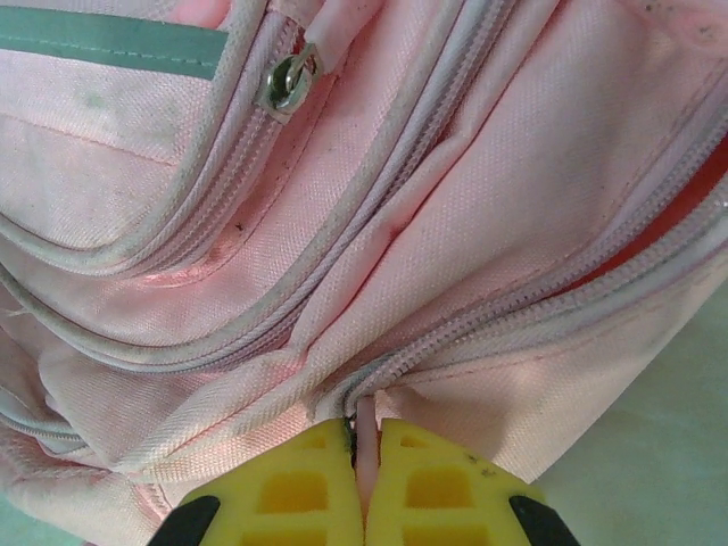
**Question:** What depth does the camera see the surface at 367,366 at? [meters]
**Answer:** It's roughly 0.096m from the lens.

**Question:** Estimate depth: the surface at 484,166. [meters]
**Answer:** The surface at 484,166 sits about 0.085m away.

**Question:** The surface at 568,106 is how far from the camera? [meters]
**Answer:** The surface at 568,106 sits about 0.082m away.

**Question:** How far off is the surface at 206,127 from whoever took this picture? [meters]
**Answer:** It's roughly 0.088m from the lens.

**Question:** Camera-to-surface at 353,41 range? [meters]
**Answer:** Around 0.090m.

**Question:** Range to the surface at 562,448? [meters]
**Answer:** Approximately 0.104m.

